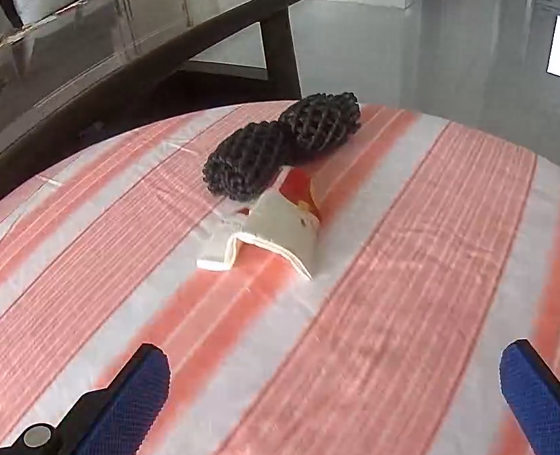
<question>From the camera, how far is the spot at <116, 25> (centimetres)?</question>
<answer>~64.6 centimetres</answer>
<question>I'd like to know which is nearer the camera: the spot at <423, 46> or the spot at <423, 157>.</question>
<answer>the spot at <423, 157></answer>
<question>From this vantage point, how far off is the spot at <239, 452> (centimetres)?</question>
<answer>~16.6 centimetres</answer>
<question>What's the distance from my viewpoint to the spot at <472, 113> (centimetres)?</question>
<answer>~119.7 centimetres</answer>
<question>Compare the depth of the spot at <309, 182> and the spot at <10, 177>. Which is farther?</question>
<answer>the spot at <10, 177></answer>
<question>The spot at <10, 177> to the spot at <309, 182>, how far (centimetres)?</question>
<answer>~31.9 centimetres</answer>
